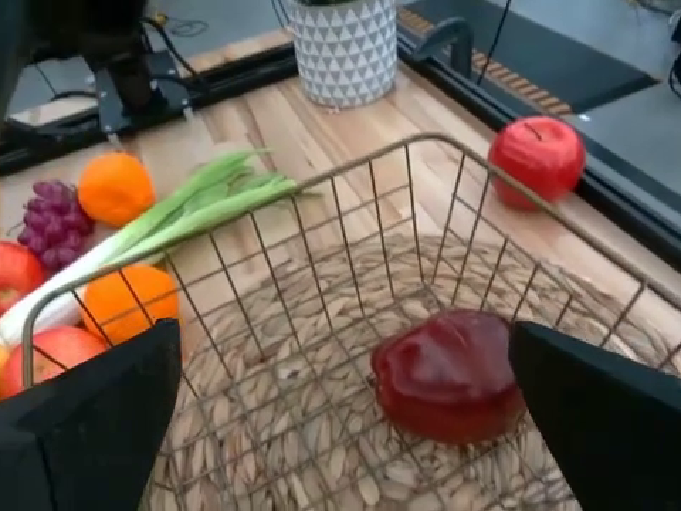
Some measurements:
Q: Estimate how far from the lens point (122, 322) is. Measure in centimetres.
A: 32.6
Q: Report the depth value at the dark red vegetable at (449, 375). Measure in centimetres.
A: 26.1
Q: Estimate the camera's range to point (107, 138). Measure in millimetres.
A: 606
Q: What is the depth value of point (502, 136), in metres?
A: 0.421
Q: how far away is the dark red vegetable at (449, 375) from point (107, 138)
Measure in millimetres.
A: 561
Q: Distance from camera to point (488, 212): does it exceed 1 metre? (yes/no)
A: no
